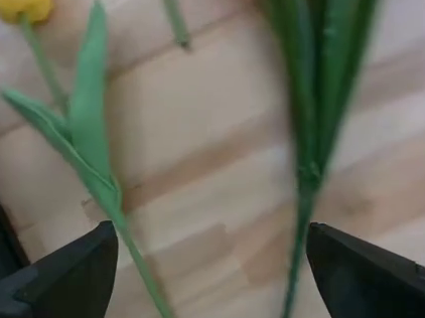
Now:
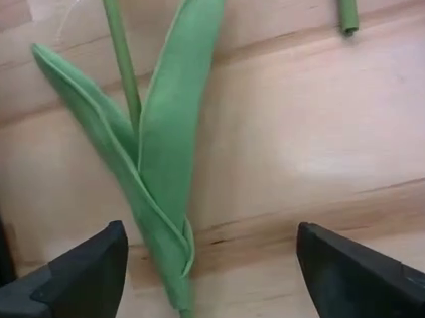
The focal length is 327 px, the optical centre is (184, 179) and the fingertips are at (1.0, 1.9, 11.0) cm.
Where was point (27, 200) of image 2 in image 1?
[15, 186]
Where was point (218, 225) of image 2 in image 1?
[135, 175]
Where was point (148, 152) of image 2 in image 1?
[78, 137]
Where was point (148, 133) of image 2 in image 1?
[75, 126]
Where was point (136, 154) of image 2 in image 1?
[72, 140]
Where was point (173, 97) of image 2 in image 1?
[87, 102]
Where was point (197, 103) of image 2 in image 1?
[102, 103]
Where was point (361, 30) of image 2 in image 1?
[192, 42]
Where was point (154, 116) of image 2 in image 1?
[76, 115]
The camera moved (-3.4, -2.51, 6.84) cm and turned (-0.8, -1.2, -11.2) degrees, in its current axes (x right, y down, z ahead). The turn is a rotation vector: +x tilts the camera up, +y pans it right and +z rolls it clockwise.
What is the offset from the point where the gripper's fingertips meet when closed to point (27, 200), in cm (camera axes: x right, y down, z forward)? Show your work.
Same point in image 1: (15, 186)
Lens distortion: small
Corrected for the turn = (15, 186) rotated by (0.8, 1.2, 11.2) degrees = (26, 149)
Disparity in y = 149 − 200 = -51 px
Pixels from centre = 149 − 179 = -30 px
Depth = (focal length × move down − pixels from centre × move ahead) ÷ disparity = (327 × (-2.51) − (-30) × 6.84) ÷ (-51) = (-820.77 − (-205.2)) ÷ (-51) = -615.57 ÷ (-51) = 12.1 cm
Right of the camera = (x − centre x) × depth ÷ focal length = (27 − 184) × 12.1 ÷ 327 = -5.8 cm
Down from the camera = (y − centre y) × depth ÷ focal length = (200 − 179) × 12.1 ÷ 327 = 0.8 cm
Offset = (right, down, depth) − fingertips = (-5.8, 0.8, 12.1) − (1.0, 1.9, 11.0) = (-6.8, -1.1, 1.1) cm
Would the fingertips close on that exact spot? no
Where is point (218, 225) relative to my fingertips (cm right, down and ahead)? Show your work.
Same point in image 1: (135, 175)
Lens distortion: small
Corrected for the turn = (135, 175) rotated by (0.8, 1.2, 11.2) degrees = (144, 162)
Disparity in x = 144 − 218 = -74 px
Pixels from centre = 144 − 184 = -40 px
Depth = (focal length × move right − pixels from centre × move ahead) ÷ disparity = (327 × (-3.4) − (-40) × 6.84) ÷ (-74) = (-1111.8 − (-273.6)) ÷ (-74) = -838.2 ÷ (-74) = 11.3 cm
Right of the camera = (x − centre x) × depth ÷ focal length = (218 − 184) × 11.3 ÷ 327 = 1.2 cm
Down from the camera = (y − centre y) × depth ÷ focal length = (225 − 179) × 11.3 ÷ 327 = 1.6 cm
Offset = (right, down, depth) − fingertips = (1.2, 1.6, 11.3) − (1.0, 1.9, 11.0) = (0.2, -0.3, 0.3) cm
Would the fingertips close on that exact spot? yes
